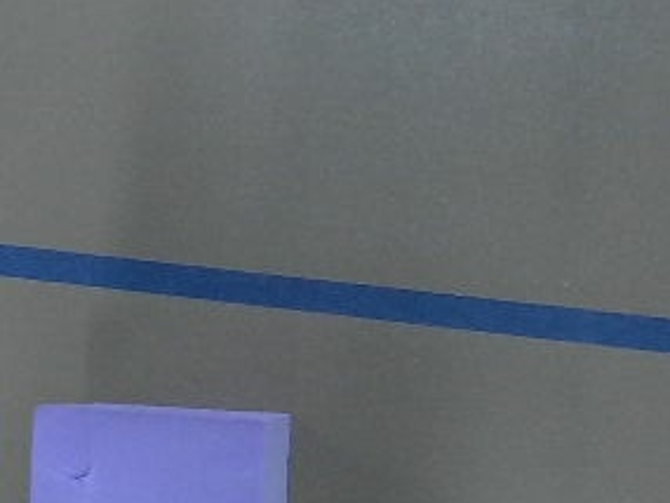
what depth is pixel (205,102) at 35 centimetres
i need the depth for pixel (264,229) 34 centimetres
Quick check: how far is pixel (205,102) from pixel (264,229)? 4 centimetres
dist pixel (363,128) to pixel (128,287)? 9 centimetres
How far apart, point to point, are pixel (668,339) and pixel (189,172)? 15 centimetres
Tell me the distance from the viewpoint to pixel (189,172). 34 centimetres
